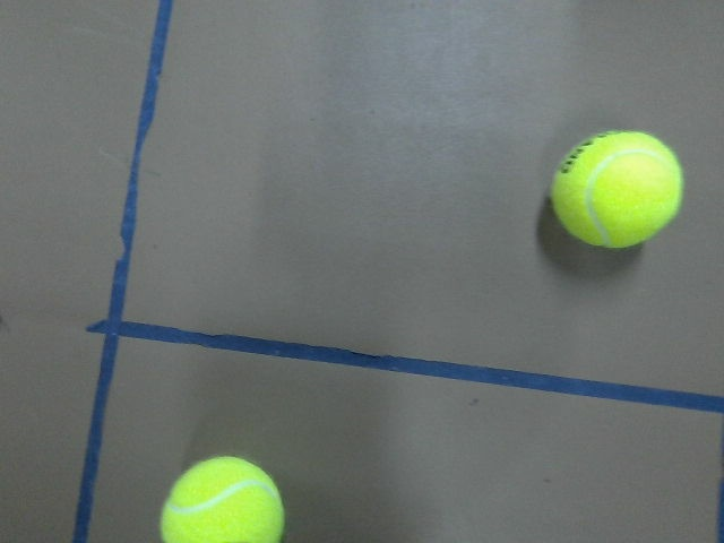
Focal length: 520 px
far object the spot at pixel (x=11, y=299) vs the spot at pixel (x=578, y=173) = the spot at pixel (x=11, y=299)
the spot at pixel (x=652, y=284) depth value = 33.6 centimeters
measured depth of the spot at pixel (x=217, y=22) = 36.6 centimeters
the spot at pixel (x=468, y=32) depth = 35.6 centimeters
